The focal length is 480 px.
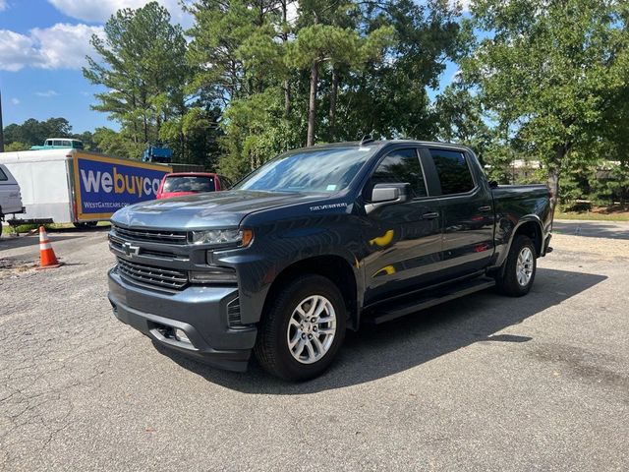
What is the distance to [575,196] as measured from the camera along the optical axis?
28406 millimetres

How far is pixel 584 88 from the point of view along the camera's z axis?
14250 millimetres

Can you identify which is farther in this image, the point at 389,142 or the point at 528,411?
the point at 389,142

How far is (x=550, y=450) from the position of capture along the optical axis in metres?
2.82

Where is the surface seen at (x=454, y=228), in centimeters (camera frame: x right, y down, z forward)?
(145, -8, 502)

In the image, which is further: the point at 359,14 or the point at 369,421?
the point at 359,14

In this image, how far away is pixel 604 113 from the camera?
50.3ft

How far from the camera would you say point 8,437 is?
301cm

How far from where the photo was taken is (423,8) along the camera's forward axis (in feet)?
71.6

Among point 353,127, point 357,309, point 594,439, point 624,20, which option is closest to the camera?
point 594,439

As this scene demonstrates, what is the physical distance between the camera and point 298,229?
3.59 metres

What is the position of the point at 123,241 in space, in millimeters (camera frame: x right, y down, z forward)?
(-1553, 44, 3932)

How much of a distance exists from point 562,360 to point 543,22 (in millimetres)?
15720

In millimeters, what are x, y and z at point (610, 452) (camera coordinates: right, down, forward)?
(1710, 1251, 2793)

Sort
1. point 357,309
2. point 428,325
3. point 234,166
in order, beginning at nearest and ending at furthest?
point 357,309 → point 428,325 → point 234,166

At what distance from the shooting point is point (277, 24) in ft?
64.1

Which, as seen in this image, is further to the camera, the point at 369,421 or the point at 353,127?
the point at 353,127

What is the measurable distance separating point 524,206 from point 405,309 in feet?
9.10

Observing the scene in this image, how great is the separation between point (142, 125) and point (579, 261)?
46053 millimetres

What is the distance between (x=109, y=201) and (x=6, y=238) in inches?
151

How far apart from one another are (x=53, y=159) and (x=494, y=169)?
24611 mm

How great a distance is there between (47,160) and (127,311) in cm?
1407

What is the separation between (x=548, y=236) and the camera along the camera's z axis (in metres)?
6.93
